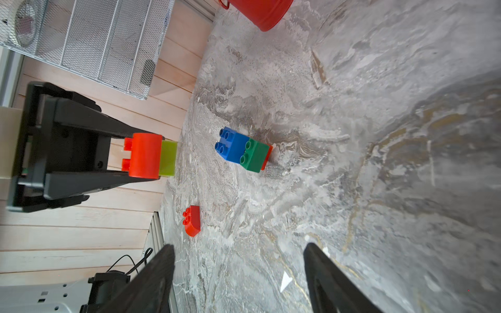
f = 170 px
fingertip move to the blue brick near <230, 147>:
left 1.3 centimetres; up 0.6 centimetres; forward 11.9 centimetres
fingertip-to-lime green brick near <169, 146> lateral offset:
left 6.7 centimetres
the lime green brick near <169, 146> above/below tool axis (wrist cam):
up 2.2 centimetres
